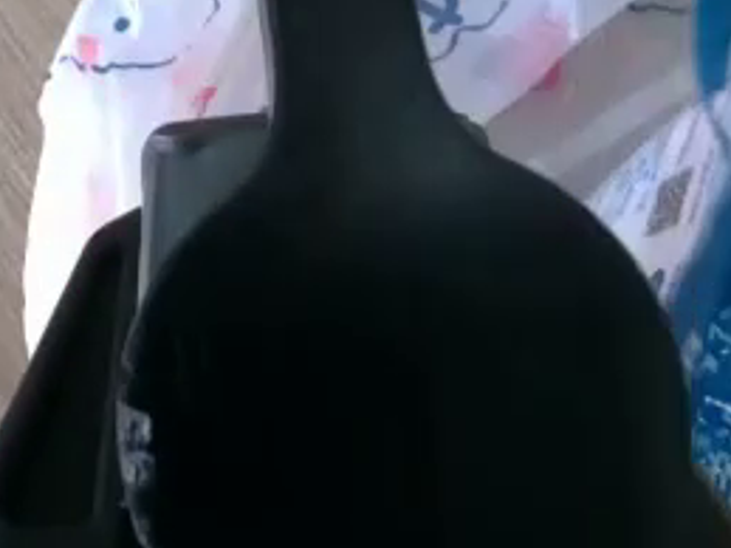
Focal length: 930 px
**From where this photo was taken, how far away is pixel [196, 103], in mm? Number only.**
255

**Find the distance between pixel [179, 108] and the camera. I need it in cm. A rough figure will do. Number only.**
25

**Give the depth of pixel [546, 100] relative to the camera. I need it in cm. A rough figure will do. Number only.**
28

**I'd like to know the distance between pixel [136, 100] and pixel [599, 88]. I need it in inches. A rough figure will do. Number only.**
5

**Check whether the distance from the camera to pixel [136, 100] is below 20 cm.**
no

